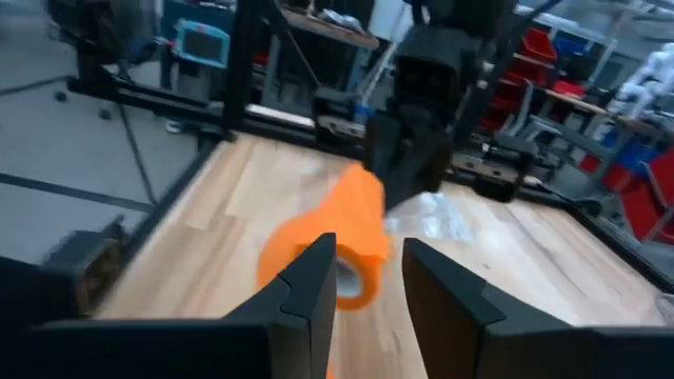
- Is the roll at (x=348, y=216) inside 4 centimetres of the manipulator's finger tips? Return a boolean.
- False
